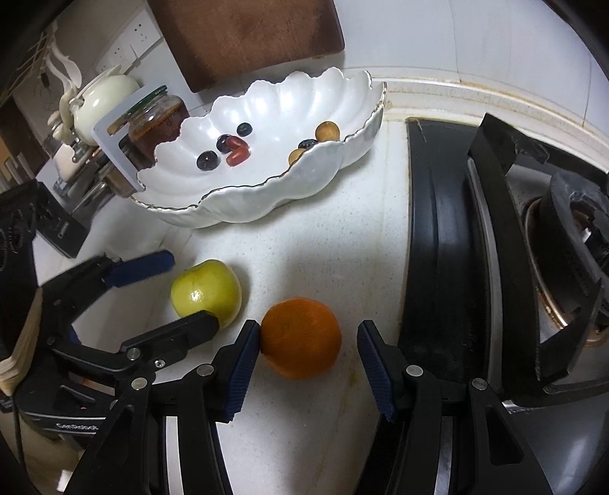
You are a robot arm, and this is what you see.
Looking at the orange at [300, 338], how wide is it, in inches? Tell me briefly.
The width across the orange at [300, 338] works out to 1.6 inches.
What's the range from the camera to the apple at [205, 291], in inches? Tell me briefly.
The camera is separated from the apple at [205, 291] by 5.0 inches.
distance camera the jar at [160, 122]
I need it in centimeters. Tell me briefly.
Relative to the camera, the jar at [160, 122] sits at a depth of 23.8 centimeters.
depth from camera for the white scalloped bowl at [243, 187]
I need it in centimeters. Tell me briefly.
The white scalloped bowl at [243, 187] sits 12.4 centimeters from the camera.
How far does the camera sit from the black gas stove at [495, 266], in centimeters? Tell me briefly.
In this image, the depth of the black gas stove at [495, 266] is roughly 10.8 centimeters.
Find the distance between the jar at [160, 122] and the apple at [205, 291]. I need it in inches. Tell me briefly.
From the jar at [160, 122] to the apple at [205, 291] it is 11.1 inches.
